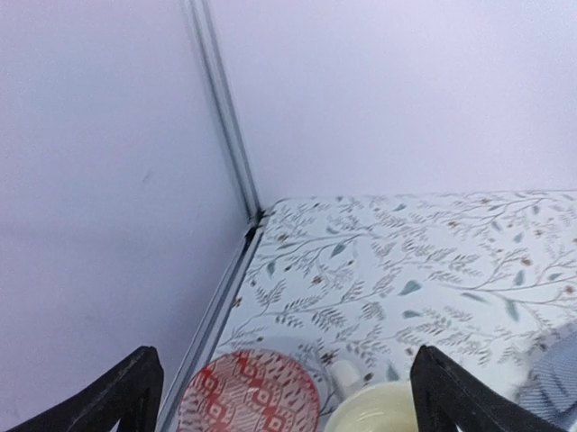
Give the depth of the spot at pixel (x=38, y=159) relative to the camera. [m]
0.190 m
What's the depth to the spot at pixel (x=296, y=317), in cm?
34.4 cm
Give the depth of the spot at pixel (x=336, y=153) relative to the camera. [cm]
48.7 cm
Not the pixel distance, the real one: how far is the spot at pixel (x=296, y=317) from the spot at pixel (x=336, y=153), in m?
0.270 m
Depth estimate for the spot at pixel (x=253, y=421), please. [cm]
23.8 cm
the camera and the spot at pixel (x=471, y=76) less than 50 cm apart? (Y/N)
Y
